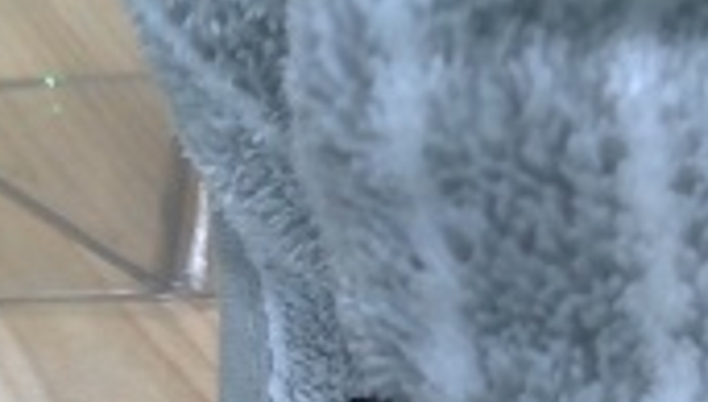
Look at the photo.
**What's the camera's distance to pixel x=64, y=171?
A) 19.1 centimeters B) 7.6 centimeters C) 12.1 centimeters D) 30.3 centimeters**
A

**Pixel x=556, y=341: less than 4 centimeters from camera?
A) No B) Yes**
A

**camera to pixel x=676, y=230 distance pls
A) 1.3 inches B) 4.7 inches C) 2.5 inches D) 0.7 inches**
C

